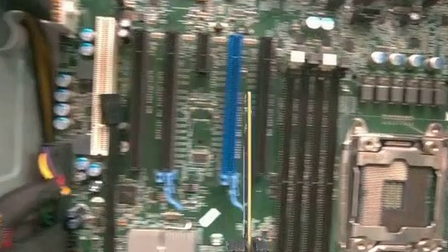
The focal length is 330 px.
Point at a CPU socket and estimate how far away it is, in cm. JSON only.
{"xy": [393, 175], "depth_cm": 22.7}
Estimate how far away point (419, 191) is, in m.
0.229
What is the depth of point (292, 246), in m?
0.225
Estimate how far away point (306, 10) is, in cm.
22.3
